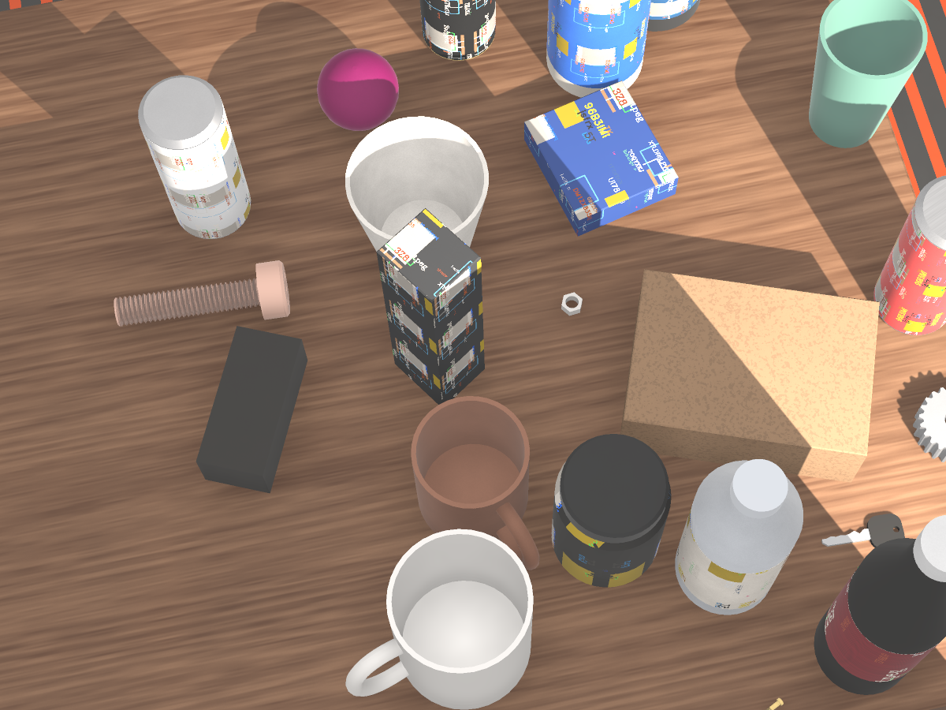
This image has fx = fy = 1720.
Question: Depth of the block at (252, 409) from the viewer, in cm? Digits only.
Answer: 109.4

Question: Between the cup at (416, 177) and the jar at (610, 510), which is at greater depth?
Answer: cup

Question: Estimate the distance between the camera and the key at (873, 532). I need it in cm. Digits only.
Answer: 109.0

